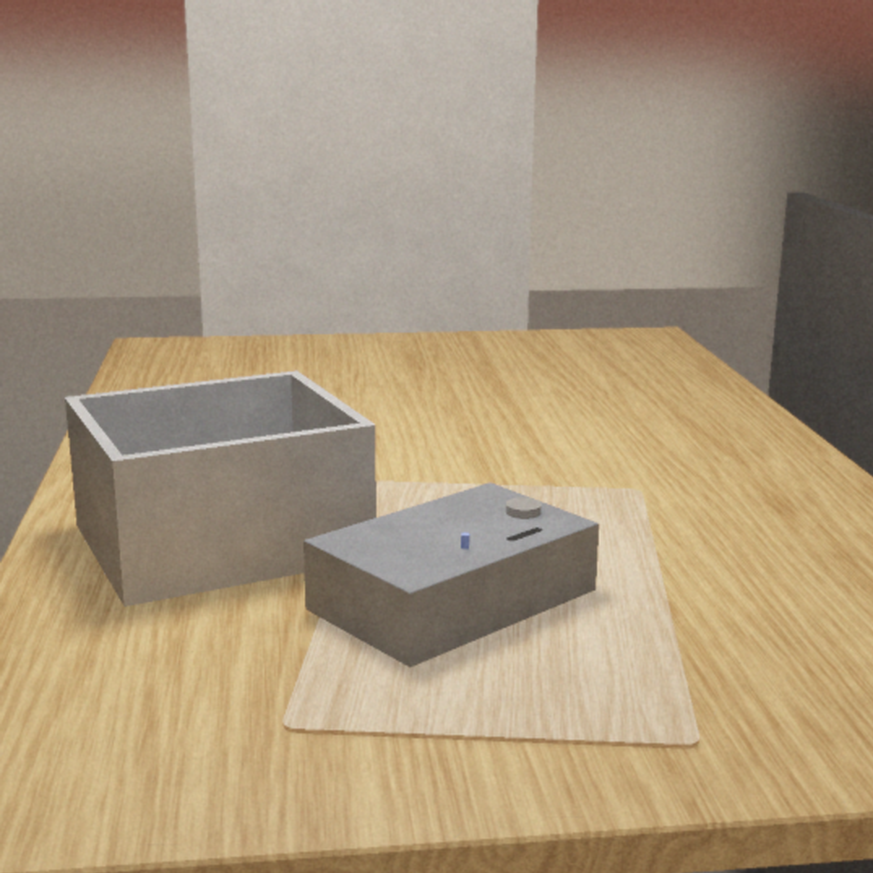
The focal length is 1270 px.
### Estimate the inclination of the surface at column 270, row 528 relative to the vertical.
0°.

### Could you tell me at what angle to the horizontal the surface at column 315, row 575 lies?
90°.

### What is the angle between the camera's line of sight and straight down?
72°.

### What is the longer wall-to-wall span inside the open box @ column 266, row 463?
16 cm.

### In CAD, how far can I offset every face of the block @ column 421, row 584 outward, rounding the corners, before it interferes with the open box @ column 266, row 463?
3 cm.

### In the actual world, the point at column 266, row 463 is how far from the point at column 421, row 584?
15 cm.

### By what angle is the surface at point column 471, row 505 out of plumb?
90°.

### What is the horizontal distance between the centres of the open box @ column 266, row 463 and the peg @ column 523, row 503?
22 cm.

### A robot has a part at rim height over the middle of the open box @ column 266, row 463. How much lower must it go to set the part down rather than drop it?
9 cm.

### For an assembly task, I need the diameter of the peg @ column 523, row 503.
2 cm.

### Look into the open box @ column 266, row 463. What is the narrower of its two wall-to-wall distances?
14 cm.

